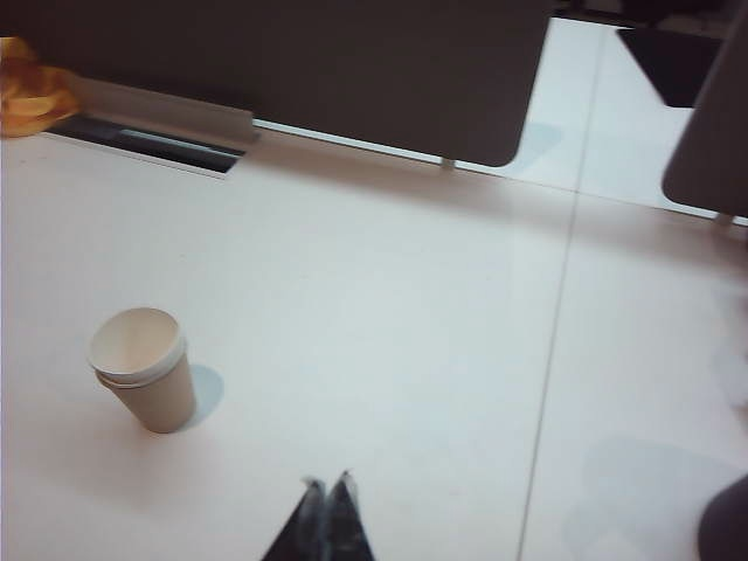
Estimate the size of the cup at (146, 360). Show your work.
True size ≈ 11.7 cm
Edges: (107, 321), (194, 407)
Size in the image = √((194 - 107)² + (407 - 321)²) = 122 px
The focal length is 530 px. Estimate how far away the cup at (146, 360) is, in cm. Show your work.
Depth = focal length × true size / size in the image = 530 × 11.7 / 122 = 50.8 cm
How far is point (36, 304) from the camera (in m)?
0.631
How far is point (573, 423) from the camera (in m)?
0.531
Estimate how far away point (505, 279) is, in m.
0.673
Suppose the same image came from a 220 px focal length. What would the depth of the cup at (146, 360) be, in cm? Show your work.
Depth = focal length × true size / size in the image = 220 × 11.7 / 122 = 21.1 cm
